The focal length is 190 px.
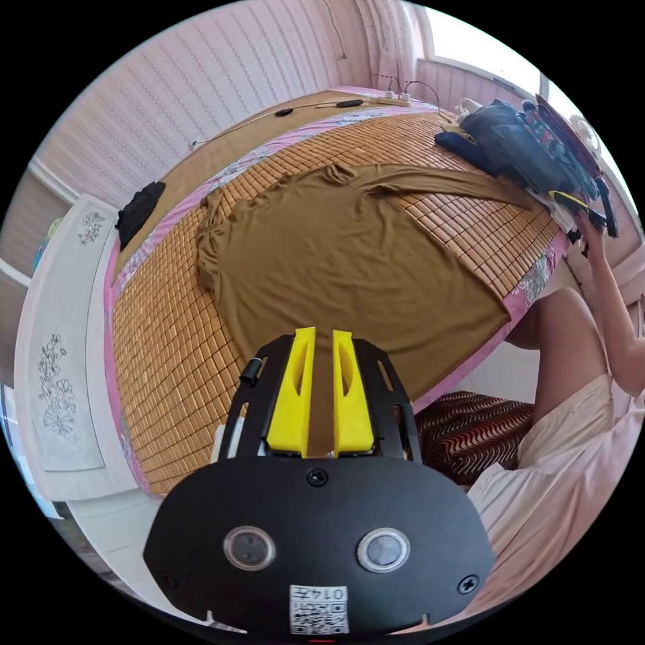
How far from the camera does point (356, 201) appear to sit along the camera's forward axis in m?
0.371

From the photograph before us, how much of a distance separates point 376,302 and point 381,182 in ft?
1.077

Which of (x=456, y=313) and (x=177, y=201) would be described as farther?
(x=177, y=201)

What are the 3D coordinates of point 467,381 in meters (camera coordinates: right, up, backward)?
(0.632, -0.242, -0.694)

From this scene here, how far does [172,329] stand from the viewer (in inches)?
15.48

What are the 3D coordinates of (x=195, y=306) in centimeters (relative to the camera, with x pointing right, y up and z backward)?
(-31.6, 5.3, -39.0)

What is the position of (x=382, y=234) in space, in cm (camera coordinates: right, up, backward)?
(11.0, 18.3, -33.7)

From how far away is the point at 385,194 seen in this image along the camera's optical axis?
1.187 feet

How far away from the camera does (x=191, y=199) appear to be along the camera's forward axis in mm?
551

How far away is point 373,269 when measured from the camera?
323 millimetres

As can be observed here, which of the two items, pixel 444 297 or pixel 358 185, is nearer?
pixel 444 297

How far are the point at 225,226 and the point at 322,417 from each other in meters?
0.522

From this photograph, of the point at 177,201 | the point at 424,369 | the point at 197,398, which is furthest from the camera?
the point at 177,201

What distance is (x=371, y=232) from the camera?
343mm

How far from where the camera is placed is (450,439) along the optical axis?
0.328 m

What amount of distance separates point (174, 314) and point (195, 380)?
0.199 metres

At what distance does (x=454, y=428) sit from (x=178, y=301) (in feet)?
2.535

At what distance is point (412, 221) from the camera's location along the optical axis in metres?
0.333

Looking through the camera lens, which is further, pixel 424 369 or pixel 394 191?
pixel 394 191

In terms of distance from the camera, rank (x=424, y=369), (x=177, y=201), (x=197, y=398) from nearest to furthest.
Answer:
(x=424, y=369) < (x=197, y=398) < (x=177, y=201)

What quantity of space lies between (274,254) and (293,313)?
0.466 ft

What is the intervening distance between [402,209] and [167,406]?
28.54 inches

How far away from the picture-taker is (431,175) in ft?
1.171
